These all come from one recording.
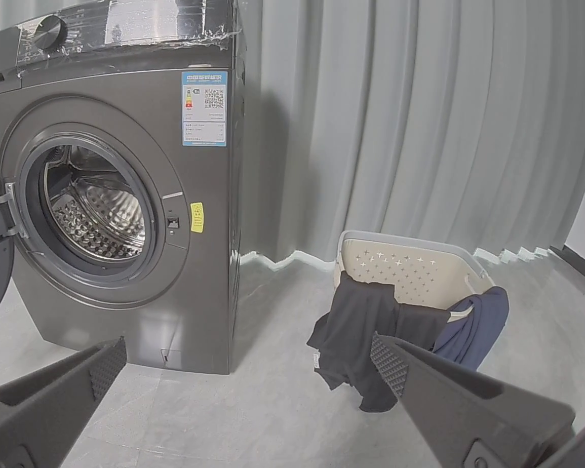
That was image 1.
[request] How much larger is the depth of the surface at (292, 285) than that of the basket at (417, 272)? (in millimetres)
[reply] 290 millimetres
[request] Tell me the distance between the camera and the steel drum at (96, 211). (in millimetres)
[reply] 666 millimetres
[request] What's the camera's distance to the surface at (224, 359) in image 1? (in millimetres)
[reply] 612 millimetres
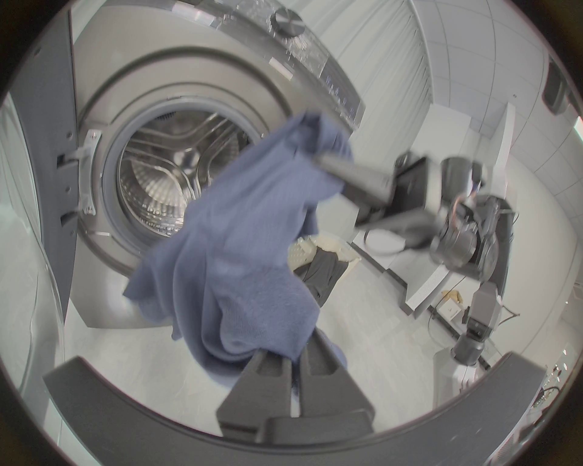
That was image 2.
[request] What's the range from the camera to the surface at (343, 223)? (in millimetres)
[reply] 1990 millimetres
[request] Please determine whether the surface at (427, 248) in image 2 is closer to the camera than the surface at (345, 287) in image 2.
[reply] yes
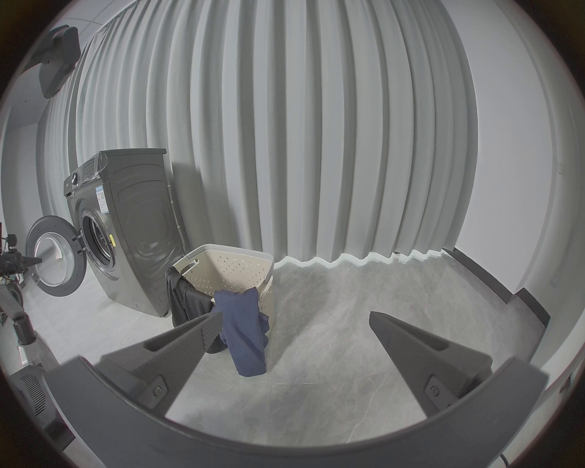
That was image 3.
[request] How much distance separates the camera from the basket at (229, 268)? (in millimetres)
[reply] 709 millimetres
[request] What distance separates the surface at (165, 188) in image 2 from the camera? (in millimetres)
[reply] 429 millimetres
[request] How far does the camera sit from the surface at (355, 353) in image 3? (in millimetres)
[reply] 531 millimetres
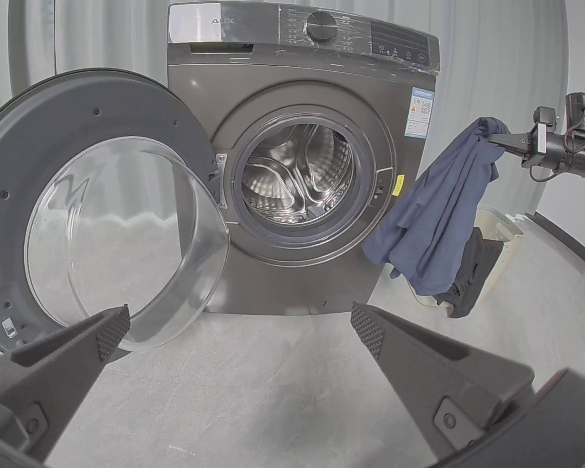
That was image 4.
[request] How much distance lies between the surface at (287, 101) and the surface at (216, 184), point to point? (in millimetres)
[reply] 224 millimetres
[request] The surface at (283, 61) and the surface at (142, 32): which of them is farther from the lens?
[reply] the surface at (142, 32)
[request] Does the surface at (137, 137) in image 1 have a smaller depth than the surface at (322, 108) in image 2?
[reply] no
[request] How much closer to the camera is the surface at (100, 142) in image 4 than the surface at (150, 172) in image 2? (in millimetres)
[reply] 183 millimetres
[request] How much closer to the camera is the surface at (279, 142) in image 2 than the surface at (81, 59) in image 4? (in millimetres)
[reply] 429 millimetres
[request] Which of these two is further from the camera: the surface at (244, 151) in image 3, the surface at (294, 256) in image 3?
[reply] the surface at (294, 256) in image 3
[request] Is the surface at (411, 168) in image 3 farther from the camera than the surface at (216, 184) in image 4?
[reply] yes
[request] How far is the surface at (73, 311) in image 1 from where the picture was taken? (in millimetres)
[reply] 504 millimetres
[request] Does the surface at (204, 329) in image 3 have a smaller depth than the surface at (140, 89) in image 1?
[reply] yes
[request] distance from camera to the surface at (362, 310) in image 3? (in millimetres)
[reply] 741 millimetres
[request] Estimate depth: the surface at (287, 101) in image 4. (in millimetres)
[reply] 432 millimetres
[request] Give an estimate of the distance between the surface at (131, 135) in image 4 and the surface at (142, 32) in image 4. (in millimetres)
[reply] 861 millimetres
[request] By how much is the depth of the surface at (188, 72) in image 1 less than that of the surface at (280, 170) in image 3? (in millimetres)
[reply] 594 millimetres
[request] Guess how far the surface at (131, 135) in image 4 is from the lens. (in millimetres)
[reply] 228 millimetres
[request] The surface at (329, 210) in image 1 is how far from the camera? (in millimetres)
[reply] 1102 millimetres
